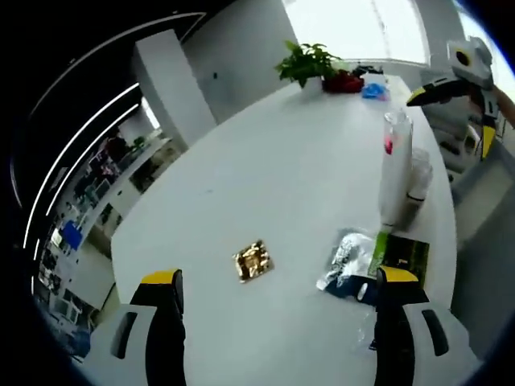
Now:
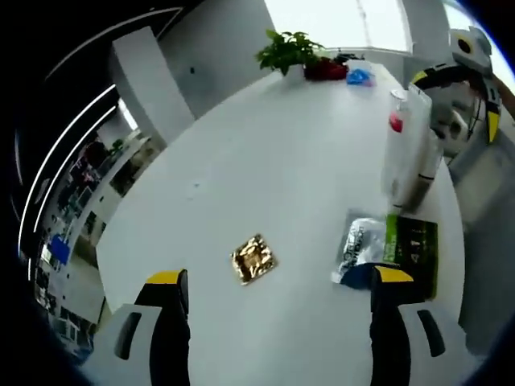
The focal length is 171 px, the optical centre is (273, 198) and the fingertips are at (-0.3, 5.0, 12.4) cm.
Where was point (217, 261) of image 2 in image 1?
[220, 261]
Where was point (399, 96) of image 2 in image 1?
[390, 119]
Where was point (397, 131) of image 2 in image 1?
[388, 153]
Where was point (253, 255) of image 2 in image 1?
[253, 258]
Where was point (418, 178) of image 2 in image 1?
[407, 200]
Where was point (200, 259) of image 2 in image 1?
[203, 259]
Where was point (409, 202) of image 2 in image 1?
[401, 221]
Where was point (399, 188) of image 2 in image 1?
[388, 208]
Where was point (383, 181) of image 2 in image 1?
[378, 199]
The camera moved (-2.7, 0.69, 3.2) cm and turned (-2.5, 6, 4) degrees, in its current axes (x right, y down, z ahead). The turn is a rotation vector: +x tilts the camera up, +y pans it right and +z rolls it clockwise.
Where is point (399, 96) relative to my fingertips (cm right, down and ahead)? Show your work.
Match in image 1: (390, 119)
Lens distortion: too large to triangulate
Estimated depth ~ 13.2 cm
Right of the camera ~ 14.8 cm
Down from the camera ~ -12.1 cm
Offset = (right, down, depth) - fingertips = (14.8, -12.1, 13.2) - (-0.3, 5.0, 12.4) = (15.1, -17.1, 0.8) cm
Between the fingers? no
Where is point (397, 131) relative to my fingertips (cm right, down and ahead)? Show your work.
Match in image 1: (388, 153)
Lens distortion: too large to triangulate
Estimated depth ~ 15.2 cm
Right of the camera ~ 14.8 cm
Down from the camera ~ -8.0 cm
Offset = (right, down, depth) - fingertips = (14.8, -8.0, 15.2) - (-0.3, 5.0, 12.4) = (15.1, -13.0, 2.8) cm
Between the fingers? no
